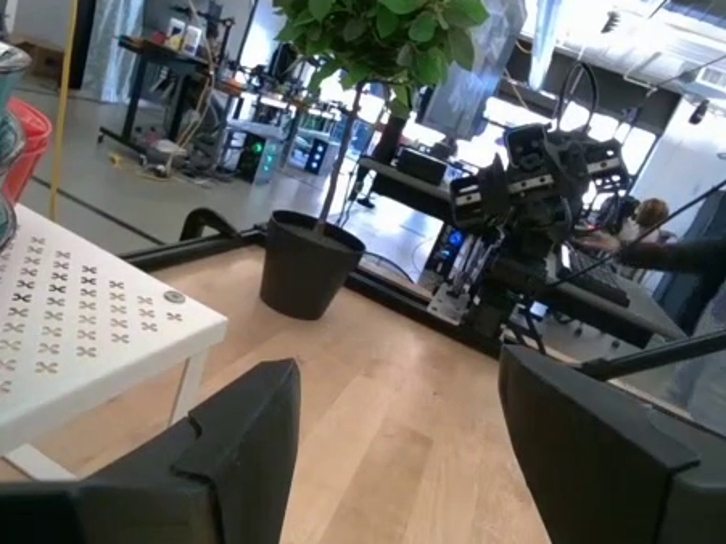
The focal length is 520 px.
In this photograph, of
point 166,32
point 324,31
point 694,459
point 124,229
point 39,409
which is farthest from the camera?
point 166,32

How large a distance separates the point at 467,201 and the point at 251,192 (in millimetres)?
4143

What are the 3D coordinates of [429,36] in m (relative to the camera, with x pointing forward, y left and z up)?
(0.474, -0.060, 0.214)

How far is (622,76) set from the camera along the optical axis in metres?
4.703

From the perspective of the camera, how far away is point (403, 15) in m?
0.465

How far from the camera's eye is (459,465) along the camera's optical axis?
0.445 meters

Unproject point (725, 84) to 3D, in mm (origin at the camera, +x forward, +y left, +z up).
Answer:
(4505, -3090, 1601)

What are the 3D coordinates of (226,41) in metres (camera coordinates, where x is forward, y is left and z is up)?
(4.183, 1.111, 1.873)

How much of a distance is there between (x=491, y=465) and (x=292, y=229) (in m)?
0.336

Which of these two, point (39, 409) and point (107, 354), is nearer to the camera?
point (39, 409)

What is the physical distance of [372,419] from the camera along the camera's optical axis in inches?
18.14

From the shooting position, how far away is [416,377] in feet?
1.875

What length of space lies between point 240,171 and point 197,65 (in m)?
0.958

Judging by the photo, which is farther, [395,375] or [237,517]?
[395,375]

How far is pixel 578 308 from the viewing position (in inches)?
45.60

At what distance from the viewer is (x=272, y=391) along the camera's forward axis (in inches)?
3.28

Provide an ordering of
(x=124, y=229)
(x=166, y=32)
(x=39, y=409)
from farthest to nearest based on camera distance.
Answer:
(x=166, y=32) → (x=124, y=229) → (x=39, y=409)

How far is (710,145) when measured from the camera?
462.2 centimetres

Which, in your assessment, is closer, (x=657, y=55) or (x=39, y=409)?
(x=39, y=409)

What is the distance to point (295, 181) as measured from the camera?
16.433 ft

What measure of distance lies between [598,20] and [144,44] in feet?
12.396

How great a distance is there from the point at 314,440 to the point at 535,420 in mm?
335
